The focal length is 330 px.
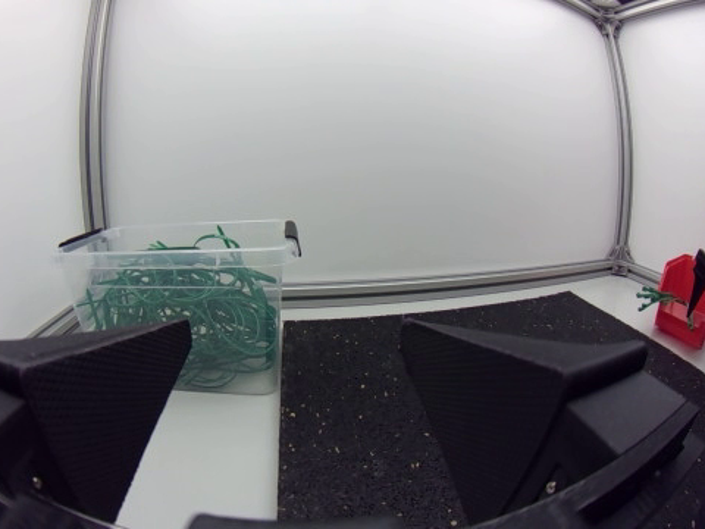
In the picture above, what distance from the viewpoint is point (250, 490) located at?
0.716 ft

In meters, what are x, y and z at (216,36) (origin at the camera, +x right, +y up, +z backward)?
(-0.237, 0.426, -0.475)

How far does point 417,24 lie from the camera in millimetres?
538

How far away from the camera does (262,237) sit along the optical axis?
0.46 m

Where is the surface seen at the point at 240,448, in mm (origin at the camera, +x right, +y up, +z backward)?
(-96, -174, -263)

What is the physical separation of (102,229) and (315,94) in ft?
1.41

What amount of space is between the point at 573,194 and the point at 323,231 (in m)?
0.66

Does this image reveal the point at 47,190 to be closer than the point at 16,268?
No

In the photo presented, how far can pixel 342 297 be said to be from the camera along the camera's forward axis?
0.62 meters

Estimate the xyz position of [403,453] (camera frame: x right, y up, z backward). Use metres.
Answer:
(0.051, -0.166, -0.260)

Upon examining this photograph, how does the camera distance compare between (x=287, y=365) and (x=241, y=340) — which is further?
(x=287, y=365)

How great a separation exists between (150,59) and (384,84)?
45.7cm

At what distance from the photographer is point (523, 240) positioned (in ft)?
2.35

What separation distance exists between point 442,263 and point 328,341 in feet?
1.11

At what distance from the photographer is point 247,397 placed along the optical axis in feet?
1.12

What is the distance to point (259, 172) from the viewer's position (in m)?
0.57

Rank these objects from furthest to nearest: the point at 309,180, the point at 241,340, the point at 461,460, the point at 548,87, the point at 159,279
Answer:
the point at 548,87 > the point at 309,180 > the point at 241,340 > the point at 159,279 > the point at 461,460

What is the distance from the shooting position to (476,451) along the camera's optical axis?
0.07 m

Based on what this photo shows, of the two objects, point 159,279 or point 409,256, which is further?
point 409,256

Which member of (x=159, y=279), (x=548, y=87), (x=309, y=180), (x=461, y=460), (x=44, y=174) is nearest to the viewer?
(x=461, y=460)

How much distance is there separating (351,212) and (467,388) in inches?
22.14

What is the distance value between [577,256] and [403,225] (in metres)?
0.55

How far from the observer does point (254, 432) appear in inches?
11.31
